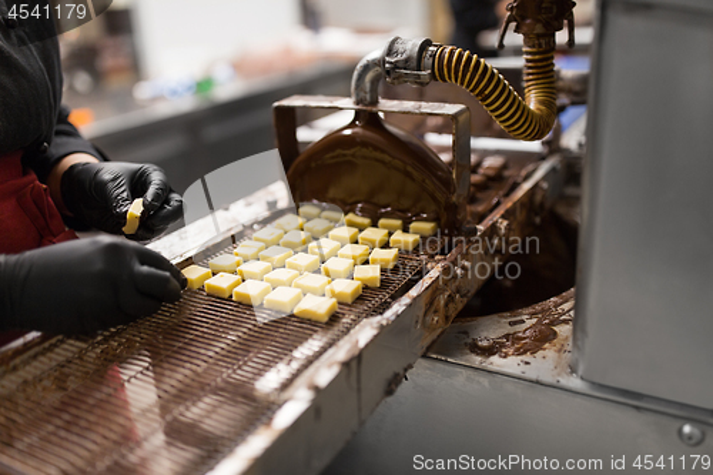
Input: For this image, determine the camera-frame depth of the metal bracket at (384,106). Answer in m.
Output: About 0.770 meters.
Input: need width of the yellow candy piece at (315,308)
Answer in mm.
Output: Maybe 21 millimeters.
